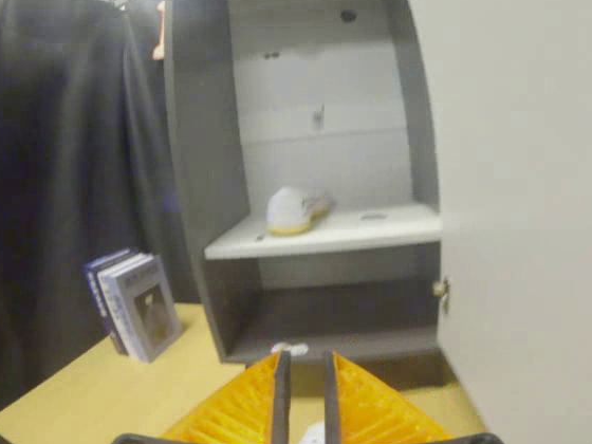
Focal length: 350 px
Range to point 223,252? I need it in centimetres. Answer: ~46.0 cm
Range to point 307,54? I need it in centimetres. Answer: ~64.9 cm
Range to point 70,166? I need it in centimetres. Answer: ~81.6 cm
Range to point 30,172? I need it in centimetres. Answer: ~69.5 cm
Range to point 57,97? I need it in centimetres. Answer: ~75.7 cm
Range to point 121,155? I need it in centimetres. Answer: ~98.8 cm
